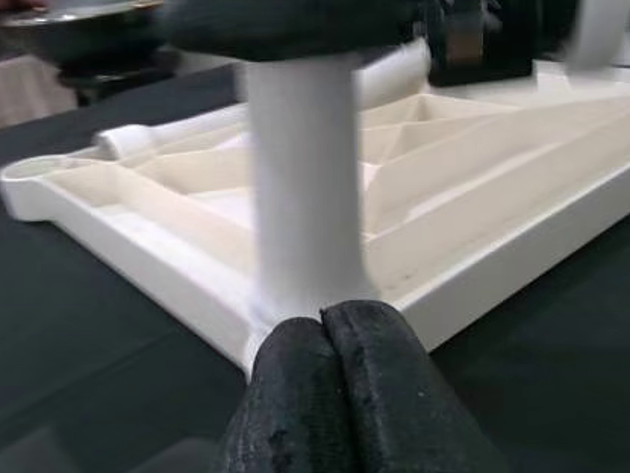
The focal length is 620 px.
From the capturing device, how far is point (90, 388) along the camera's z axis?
26.3 centimetres

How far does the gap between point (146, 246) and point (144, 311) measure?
3.4 centimetres

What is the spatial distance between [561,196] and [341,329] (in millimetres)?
295

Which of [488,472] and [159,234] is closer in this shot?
[488,472]

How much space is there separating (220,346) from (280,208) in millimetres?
96

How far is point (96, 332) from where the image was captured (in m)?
0.30

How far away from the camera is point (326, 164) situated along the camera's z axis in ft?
0.64

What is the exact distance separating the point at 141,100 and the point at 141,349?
0.49 m

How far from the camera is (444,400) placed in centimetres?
7.0

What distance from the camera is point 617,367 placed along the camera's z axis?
25.1cm

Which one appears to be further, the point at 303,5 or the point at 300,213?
the point at 300,213

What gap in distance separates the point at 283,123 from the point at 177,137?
0.31 meters

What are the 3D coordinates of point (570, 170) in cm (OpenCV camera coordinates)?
(14.3, -3.7, 35.2)

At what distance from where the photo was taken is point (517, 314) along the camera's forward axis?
284 millimetres

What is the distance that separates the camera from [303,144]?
192mm

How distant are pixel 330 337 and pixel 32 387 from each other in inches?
9.01

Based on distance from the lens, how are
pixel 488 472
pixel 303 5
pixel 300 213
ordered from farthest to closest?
pixel 300 213 > pixel 303 5 > pixel 488 472

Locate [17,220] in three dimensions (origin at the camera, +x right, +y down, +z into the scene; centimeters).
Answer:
(-21.4, -1.1, 43.3)

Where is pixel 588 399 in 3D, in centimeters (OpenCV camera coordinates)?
(10.4, 6.2, 23.6)

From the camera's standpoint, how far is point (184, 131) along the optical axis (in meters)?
0.49

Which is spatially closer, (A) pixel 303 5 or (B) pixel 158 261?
(A) pixel 303 5

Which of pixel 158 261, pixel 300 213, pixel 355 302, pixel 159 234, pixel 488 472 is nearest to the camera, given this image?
pixel 488 472

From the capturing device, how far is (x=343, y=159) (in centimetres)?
19.9
